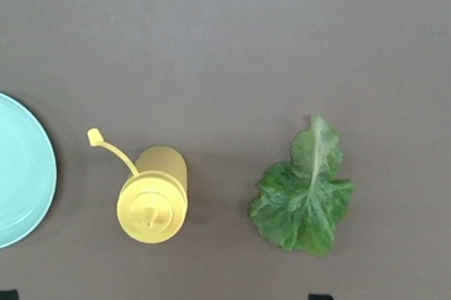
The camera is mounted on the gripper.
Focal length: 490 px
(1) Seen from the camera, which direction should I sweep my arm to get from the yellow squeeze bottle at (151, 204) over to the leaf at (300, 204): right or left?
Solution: right
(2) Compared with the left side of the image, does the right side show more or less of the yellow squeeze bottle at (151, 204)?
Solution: less
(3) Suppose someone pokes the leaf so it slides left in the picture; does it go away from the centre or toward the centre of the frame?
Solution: toward the centre
